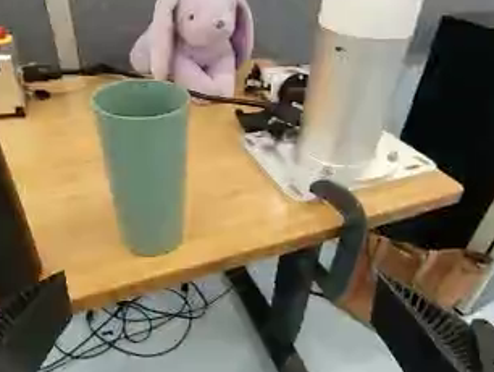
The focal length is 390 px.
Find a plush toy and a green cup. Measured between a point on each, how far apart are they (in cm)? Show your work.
Plush toy: at (196, 42), depth ≈ 69.5 cm
Green cup: at (146, 143), depth ≈ 32.9 cm
Difference in the image plane ≈ 23.1 cm
Depth difference = 69.5 - 32.9 = 36.6 cm
Straight-line distance = √(difference in the image plane² + depth difference²) = √(23.1² + 36.6²) = 43.3 cm
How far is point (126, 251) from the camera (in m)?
0.422
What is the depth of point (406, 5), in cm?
43.2
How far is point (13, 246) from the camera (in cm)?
34.1
